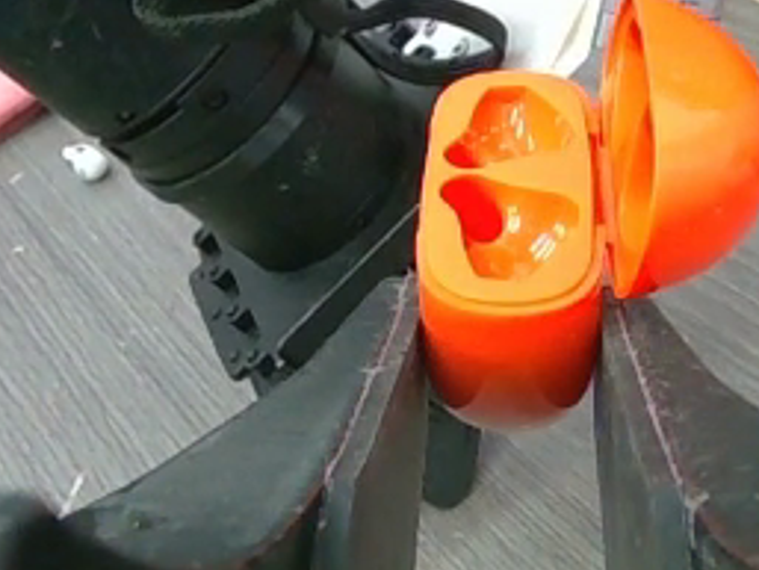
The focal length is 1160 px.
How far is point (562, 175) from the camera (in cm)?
13.4
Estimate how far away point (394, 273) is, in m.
0.270
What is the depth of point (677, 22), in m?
0.131
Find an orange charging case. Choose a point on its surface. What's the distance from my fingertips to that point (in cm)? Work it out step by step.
Where the fingertips would meet: pixel (510, 308), depth ≈ 14.9 cm
Orange charging case: pixel (559, 187), depth ≈ 13.2 cm
Forward = object depth - fingertip depth = 13.2 - 14.9 = -1.7 cm
Right of the fingertips ≈ 0.6 cm
Down from the fingertips ≈ -1.6 cm
Straight-line distance = √(forward² + right² + down²) = √((-1.7)² + 0.6² + (-1.6)²) = 2.4 cm
